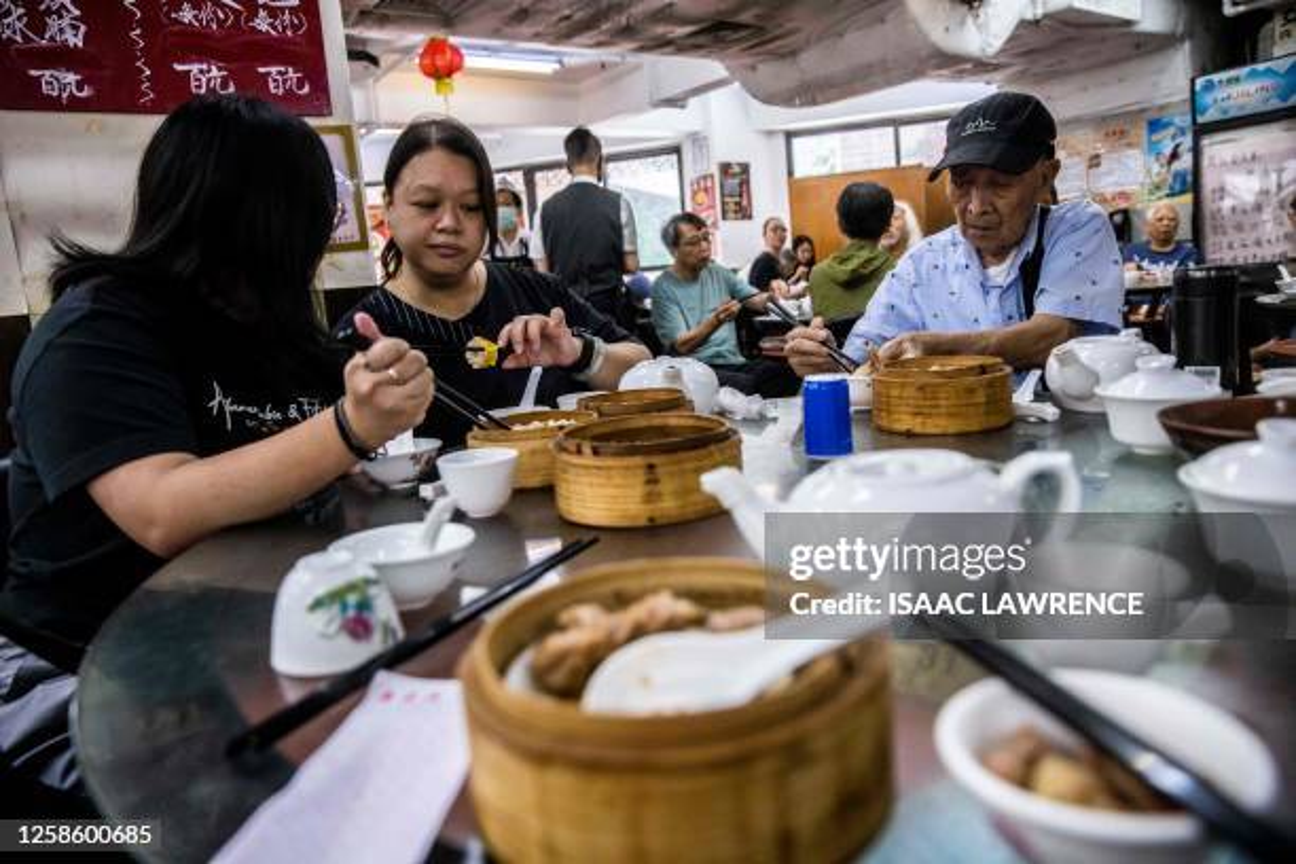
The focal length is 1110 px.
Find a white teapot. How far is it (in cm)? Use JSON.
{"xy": [896, 488], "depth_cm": 65.3}
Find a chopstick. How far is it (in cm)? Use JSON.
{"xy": [390, 655], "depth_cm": 65.0}
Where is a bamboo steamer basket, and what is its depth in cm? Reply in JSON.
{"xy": [640, 469], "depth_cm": 86.2}
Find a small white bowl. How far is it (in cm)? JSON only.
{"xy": [409, 560], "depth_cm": 72.5}
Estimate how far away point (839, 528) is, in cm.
67.2
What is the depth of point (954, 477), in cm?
65.7
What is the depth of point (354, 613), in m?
0.66
